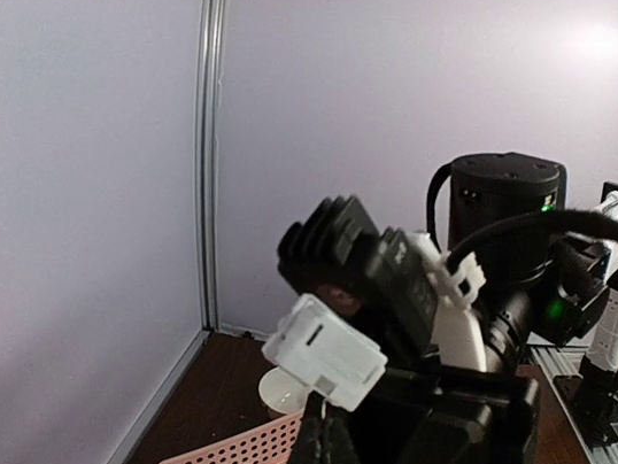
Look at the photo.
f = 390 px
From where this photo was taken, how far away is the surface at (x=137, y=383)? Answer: 0.54 m
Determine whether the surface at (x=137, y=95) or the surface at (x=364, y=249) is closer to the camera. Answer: the surface at (x=364, y=249)
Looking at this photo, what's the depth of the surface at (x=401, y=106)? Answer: 0.65 m
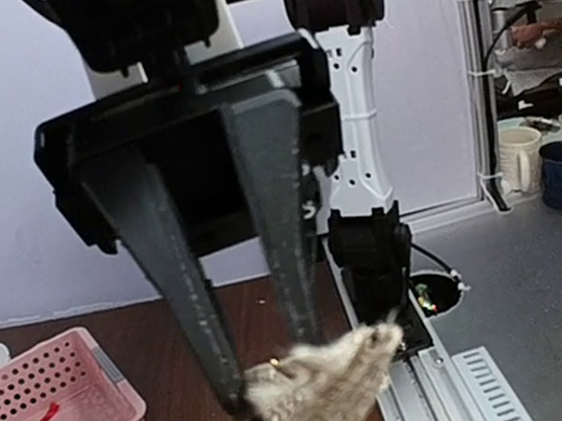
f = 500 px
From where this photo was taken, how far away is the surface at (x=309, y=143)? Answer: 0.18 m
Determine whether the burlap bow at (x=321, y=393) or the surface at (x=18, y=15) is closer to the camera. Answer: the burlap bow at (x=321, y=393)
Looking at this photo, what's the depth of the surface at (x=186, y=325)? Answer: 0.12 m
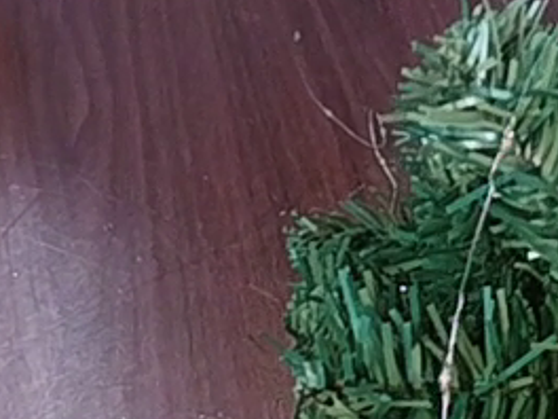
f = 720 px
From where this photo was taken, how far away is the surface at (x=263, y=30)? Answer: 0.41 m
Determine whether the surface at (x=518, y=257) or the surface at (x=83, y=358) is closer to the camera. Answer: the surface at (x=518, y=257)
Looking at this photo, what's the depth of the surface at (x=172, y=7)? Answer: 0.42 m
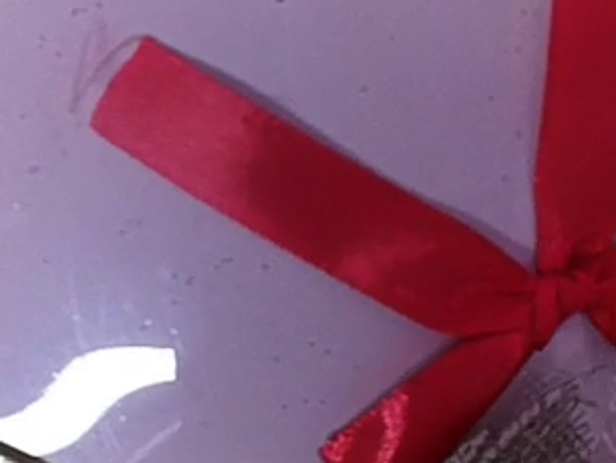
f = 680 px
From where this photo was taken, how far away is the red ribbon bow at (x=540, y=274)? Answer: 0.08 m
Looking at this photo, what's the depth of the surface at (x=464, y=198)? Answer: 0.08 m
